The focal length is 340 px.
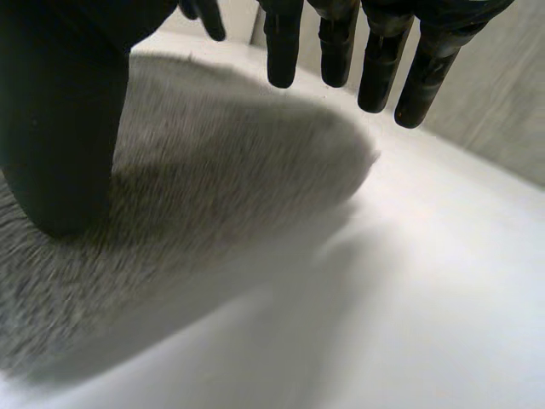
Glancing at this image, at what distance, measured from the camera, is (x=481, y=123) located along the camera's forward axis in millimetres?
545

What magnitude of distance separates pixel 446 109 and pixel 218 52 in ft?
1.413

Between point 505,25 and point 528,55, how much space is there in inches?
2.30

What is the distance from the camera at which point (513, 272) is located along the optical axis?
257 mm

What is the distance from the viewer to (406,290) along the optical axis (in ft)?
0.645

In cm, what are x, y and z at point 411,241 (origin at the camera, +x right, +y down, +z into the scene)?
(10.3, 2.9, 24.3)

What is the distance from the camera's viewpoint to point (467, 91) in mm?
550

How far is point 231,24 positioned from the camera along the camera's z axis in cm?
78.0

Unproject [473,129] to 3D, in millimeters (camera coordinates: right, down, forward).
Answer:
(340, -121, 554)

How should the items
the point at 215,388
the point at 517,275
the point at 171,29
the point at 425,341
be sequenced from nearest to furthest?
the point at 215,388 < the point at 425,341 < the point at 517,275 < the point at 171,29

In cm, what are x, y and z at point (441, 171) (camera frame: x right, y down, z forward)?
(21.7, -3.8, 42.0)

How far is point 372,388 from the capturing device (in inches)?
5.58

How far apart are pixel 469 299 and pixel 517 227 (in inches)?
7.41

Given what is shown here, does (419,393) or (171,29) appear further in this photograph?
(171,29)

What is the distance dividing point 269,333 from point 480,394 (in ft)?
0.344

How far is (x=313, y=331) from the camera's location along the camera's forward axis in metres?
0.158

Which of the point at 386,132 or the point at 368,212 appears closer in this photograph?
the point at 368,212

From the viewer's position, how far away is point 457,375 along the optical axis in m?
0.160

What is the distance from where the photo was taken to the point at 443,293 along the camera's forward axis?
0.206m

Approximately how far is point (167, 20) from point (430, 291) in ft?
2.292

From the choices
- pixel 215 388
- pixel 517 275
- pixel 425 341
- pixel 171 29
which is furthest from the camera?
pixel 171 29

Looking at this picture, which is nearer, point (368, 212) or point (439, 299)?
point (439, 299)

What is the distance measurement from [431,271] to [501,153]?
16.89 inches
